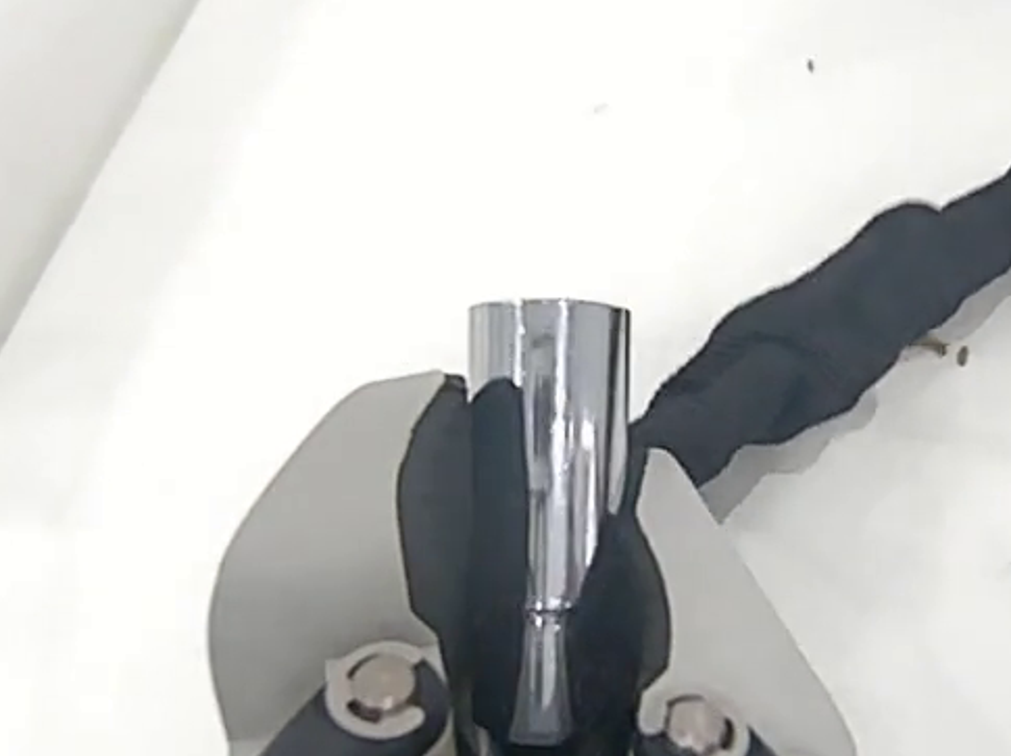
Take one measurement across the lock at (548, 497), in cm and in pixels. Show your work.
Physical size ≈ 5.0 cm
Edges: (548, 298), (548, 742)
Size in the image = 742 − 298 = 444 px
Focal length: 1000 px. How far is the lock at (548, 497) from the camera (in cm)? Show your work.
Depth = focal length × physical size ÷ size in the image = 1000 × 5.0 ÷ 444 = 11.3 cm
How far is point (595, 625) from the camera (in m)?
0.112
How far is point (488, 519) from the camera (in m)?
0.113
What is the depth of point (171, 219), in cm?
21.8
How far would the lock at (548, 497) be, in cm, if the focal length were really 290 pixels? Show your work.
Depth = focal length × physical size ÷ size in the image = 290 × 5.0 ÷ 444 = 3.3 cm
